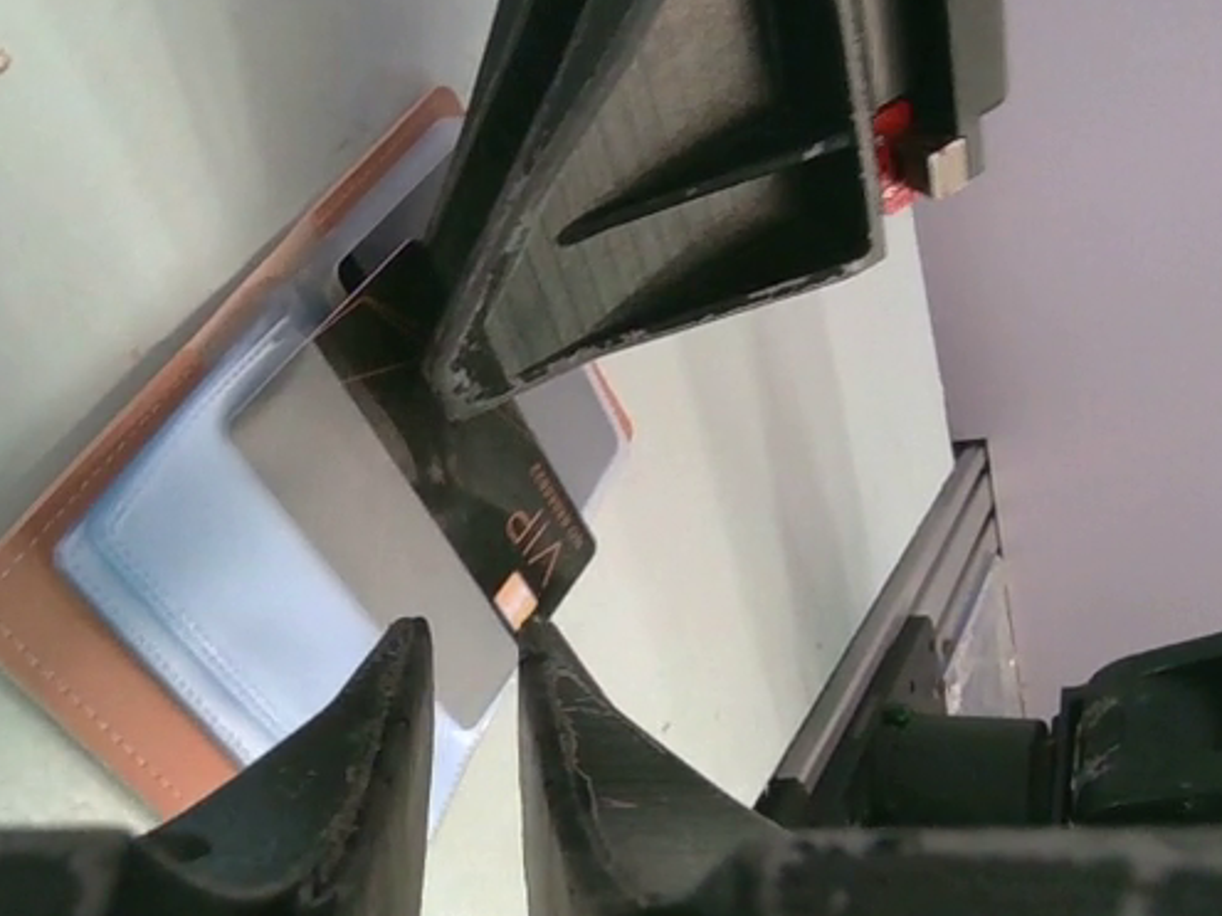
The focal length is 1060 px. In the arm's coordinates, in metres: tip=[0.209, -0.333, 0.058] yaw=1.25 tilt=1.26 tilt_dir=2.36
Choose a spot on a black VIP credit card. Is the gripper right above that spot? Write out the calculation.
Black VIP credit card: pixel (475, 465)
Going straight down, the gripper lands at: (255, 648)
Offset right in the image ≈ 0.058 m
Offset up in the image ≈ 0.039 m
Image right, in the arm's axes = (cos(yaw), sin(yaw)) = (cos(1.25), sin(1.25)) = (0.315, 0.949)
Image up, in the arm's axes = (-sin(yaw), cos(yaw)) = (-0.949, 0.315)
Move = offset right × image right + offset up × image up = 0.058 × (0.315, 0.949) + 0.039 × (-0.949, 0.315) = (-0.019, 0.067) m
New position = tip + move = (0.209, -0.333) + (-0.019, 0.067) = (0.190, -0.266) m
Distance to move = √((-0.019)² + 0.067²) = 0.070 m
Lined up (within 0.02 m)? 0.070 ≥ 0.02, so no
